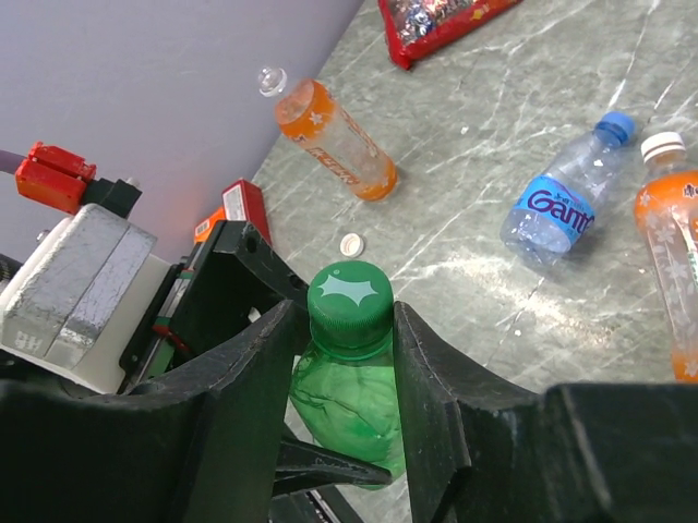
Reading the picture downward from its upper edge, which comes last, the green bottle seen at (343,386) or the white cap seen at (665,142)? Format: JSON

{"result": "the green bottle"}

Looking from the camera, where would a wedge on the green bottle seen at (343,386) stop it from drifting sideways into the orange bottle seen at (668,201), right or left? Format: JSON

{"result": "right"}

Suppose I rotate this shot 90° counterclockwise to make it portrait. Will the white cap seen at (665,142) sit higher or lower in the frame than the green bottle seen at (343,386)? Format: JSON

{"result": "higher"}

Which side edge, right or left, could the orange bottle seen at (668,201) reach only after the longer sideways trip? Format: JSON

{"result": "left"}

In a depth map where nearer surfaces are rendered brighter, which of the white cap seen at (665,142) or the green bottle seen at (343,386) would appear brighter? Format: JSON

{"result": "the green bottle"}

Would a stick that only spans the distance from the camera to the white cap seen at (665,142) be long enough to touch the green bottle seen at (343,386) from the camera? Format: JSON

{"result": "yes"}

